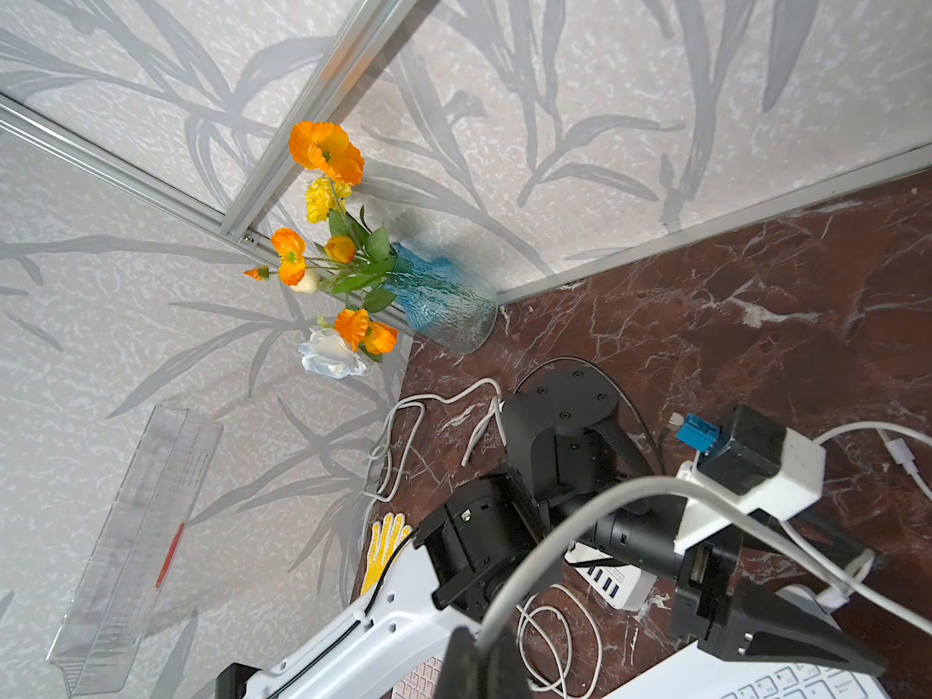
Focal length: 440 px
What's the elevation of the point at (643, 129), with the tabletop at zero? It's 13.1 centimeters up.
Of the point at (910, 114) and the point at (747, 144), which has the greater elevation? The point at (747, 144) is higher.
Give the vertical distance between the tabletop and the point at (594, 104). Its height is 18.2 centimeters.
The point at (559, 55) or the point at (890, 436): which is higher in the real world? The point at (559, 55) is higher.
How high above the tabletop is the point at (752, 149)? It's 5.3 centimeters up.
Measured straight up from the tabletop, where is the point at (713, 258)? It's 0.0 centimeters up.
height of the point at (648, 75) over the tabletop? Its height is 17.7 centimeters.
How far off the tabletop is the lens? The camera is at 44.6 centimeters.
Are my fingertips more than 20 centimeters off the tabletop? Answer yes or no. yes
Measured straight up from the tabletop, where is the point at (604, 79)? Its height is 19.8 centimeters.
